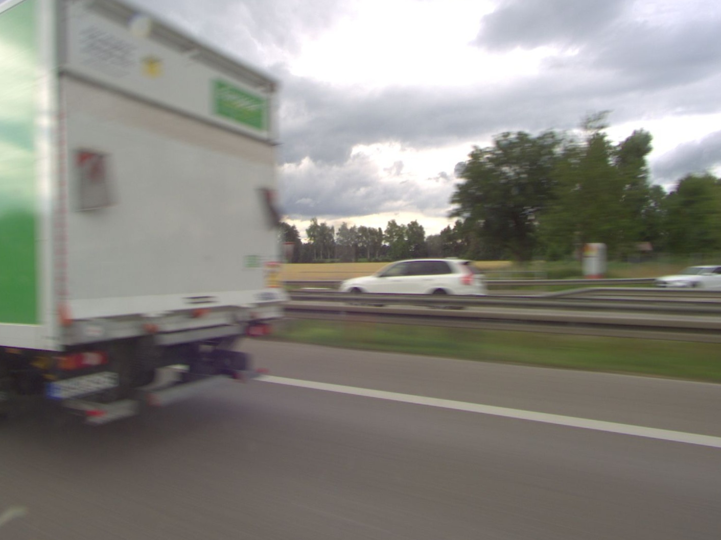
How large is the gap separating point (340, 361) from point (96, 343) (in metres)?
5.44

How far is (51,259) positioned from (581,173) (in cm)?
4242

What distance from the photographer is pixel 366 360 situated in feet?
27.1

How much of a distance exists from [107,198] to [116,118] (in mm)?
471

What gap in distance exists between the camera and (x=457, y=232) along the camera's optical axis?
2128 inches

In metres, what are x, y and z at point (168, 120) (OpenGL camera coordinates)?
(-1.13, 0.85, -2.89)

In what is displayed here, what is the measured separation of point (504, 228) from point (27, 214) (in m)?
52.4

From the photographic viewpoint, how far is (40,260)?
3372mm

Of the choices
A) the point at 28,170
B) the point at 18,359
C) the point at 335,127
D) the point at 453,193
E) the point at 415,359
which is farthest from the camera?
the point at 453,193

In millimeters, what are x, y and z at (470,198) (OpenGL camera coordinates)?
(10977, 6867, -51198)

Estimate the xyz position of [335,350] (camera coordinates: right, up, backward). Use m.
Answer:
(-0.47, -1.44, -9.33)

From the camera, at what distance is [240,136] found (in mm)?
3451

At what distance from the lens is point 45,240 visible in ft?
10.8

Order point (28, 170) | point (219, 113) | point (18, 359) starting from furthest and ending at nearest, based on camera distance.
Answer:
point (18, 359) → point (28, 170) → point (219, 113)

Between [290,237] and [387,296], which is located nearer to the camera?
[290,237]

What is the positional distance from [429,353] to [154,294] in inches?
259

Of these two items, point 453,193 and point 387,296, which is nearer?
point 387,296

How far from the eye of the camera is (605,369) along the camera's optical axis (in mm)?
7669

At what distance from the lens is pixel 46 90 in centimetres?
333

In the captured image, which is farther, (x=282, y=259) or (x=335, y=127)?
(x=335, y=127)

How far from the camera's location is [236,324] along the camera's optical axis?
3346mm

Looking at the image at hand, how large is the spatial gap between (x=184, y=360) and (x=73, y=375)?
1519 mm

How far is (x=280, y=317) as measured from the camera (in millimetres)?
3866
